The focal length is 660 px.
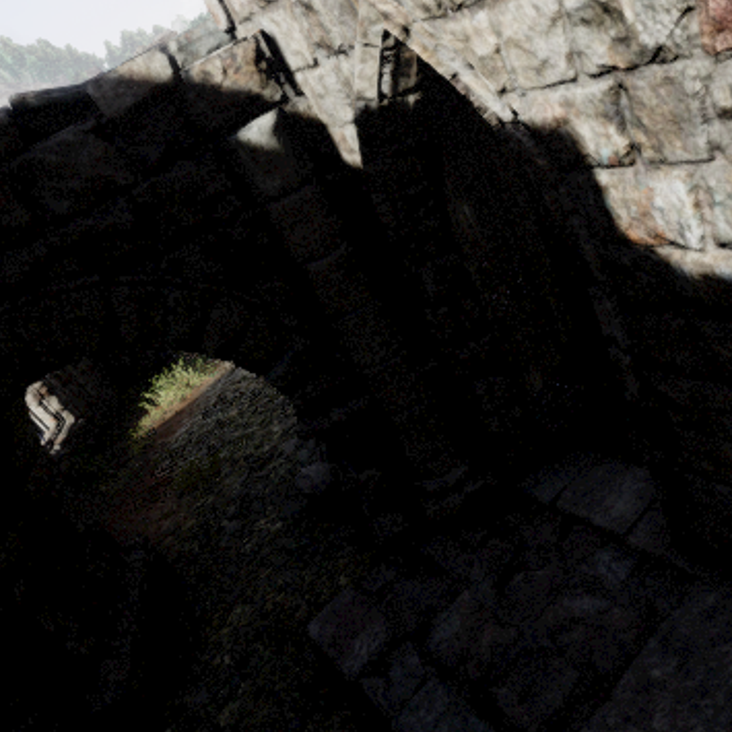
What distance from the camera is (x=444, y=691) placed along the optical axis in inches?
186

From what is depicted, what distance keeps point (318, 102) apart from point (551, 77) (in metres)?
2.22

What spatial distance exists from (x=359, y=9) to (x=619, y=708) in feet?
14.7

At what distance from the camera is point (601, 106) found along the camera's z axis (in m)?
2.87

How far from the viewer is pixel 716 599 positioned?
425cm

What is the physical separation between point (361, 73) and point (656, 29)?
2033mm

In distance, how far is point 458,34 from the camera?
3317 mm

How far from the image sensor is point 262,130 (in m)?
4.70

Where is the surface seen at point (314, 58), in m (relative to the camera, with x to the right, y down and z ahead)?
(-0.31, -2.02, 4.52)

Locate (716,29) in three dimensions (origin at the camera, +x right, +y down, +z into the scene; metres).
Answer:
(1.26, -1.20, 2.27)

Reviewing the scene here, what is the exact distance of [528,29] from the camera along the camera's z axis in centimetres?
295

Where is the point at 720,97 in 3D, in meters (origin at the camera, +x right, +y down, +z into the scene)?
(1.35, -1.02, 2.40)

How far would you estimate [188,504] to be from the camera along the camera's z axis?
1029cm

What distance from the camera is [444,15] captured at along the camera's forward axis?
332 centimetres

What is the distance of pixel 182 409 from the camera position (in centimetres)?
1431

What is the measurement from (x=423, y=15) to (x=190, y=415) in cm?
1128

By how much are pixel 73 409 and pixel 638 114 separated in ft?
45.7
